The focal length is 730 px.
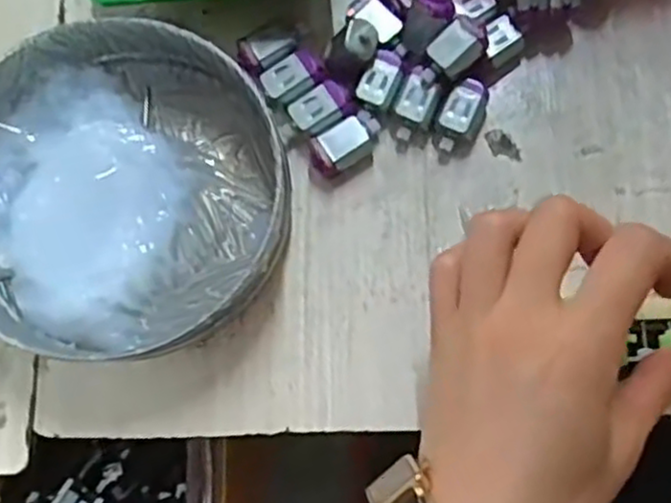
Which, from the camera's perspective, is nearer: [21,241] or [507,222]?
[507,222]

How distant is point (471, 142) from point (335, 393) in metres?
0.127

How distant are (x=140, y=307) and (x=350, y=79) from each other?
0.139m

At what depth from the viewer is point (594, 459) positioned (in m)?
0.226

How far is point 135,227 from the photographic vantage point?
12.97 inches

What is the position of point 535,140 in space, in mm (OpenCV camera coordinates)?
(93, -52, 333)

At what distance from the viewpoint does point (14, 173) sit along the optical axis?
1.119ft

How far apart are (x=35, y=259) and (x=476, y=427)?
0.206m

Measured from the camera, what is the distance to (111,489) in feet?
2.509

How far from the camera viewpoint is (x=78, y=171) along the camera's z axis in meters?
0.330

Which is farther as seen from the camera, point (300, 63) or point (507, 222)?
point (300, 63)

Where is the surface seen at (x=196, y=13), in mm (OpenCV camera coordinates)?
(-66, -115, 360)

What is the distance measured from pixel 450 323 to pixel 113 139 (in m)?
0.174

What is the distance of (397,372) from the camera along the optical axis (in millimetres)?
319

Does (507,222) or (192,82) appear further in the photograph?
(192,82)

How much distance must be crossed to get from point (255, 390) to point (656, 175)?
0.205 meters

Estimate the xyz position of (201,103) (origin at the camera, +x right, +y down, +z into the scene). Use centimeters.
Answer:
(-6.2, -6.9, 35.2)

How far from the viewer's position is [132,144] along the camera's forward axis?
0.336 meters

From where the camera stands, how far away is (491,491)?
0.225m

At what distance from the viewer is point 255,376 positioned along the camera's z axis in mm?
327

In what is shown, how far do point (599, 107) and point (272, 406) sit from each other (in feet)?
0.662
